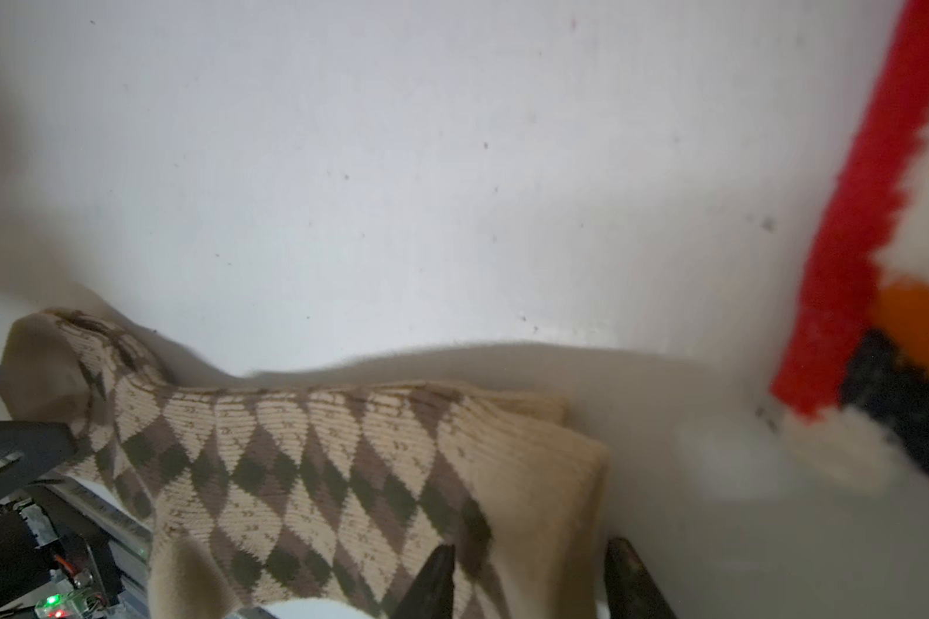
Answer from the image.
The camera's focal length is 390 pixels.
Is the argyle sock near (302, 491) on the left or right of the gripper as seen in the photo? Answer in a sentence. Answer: In this image, the argyle sock near (302, 491) sits on the gripper's left.
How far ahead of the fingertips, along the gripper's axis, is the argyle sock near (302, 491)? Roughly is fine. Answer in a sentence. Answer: The argyle sock near (302, 491) lies ahead of the gripper tips, along the gripper axis, by 0.04 m.
